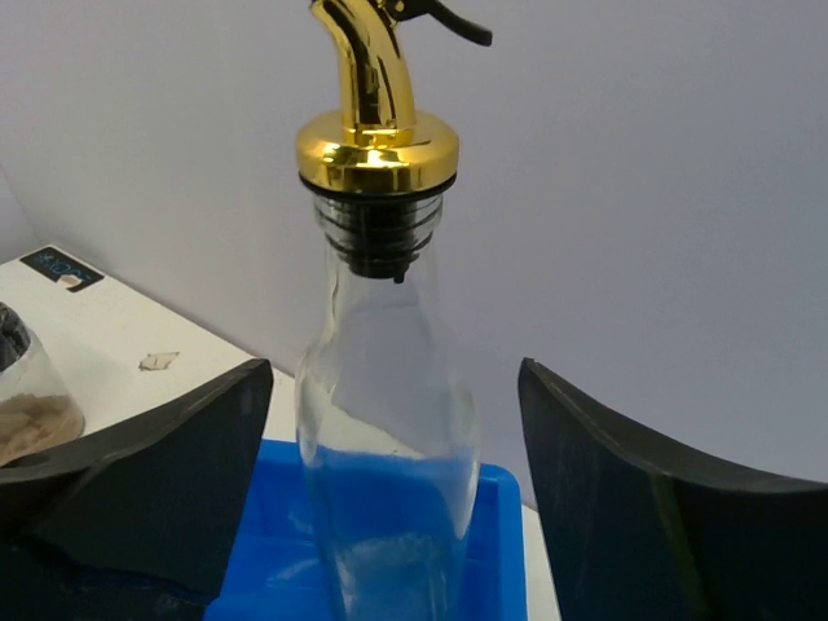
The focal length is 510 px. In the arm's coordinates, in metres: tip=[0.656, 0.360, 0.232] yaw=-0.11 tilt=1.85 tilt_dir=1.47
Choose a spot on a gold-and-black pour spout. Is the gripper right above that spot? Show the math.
Gold-and-black pour spout: pixel (378, 158)
Where the gripper would land: (393, 374)
Gap right in the image ≈ -0.001 m
Gap up in the image ≈ -0.014 m, ignoring height (the point only appears above the landing spot because of the viewpoint)
Image right, in the arm's axes = (cos(yaw), sin(yaw)) = (cos(-0.11), sin(-0.11)) = (0.994, -0.110)
Image up, in the arm's axes = (-sin(yaw), cos(yaw)) = (0.110, 0.994)
Move = gap right × image right + gap up × image up = -0.001 × (0.994, -0.110) + (-0.014) × (0.110, 0.994) = (-0.003, -0.014) m
Goal = tip + move = (0.656, 0.360) + (-0.003, -0.014) = (0.653, 0.346) m
Length of the move = √((-0.003)² + (-0.014)²) = 0.014 m
Lined up (within 0.02 m)? 0.014 < 0.02, so yes
